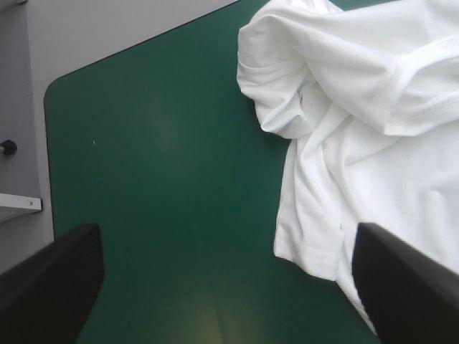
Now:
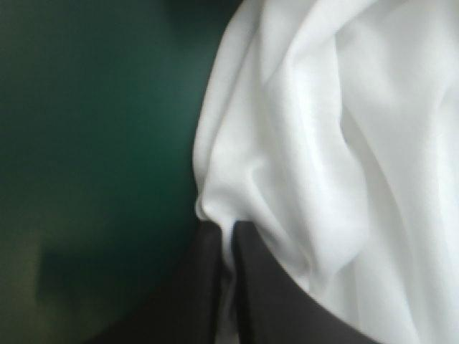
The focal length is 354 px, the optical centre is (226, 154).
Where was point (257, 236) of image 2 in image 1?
on the gripper
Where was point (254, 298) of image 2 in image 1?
on the gripper
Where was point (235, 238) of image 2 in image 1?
on the gripper
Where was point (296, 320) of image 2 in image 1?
on the gripper
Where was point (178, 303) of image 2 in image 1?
on the gripper
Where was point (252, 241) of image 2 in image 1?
on the gripper
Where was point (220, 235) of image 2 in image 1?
on the gripper
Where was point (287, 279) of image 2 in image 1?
on the gripper
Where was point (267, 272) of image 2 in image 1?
on the gripper
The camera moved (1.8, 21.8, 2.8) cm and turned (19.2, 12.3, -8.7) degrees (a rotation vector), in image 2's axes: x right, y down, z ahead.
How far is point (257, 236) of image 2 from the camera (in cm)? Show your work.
In image 1: it moves with the camera, so can't triangulate
Depth ≈ 10.4 cm
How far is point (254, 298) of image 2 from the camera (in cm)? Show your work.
In image 1: it moves with the camera, so can't triangulate
Depth ≈ 7.4 cm
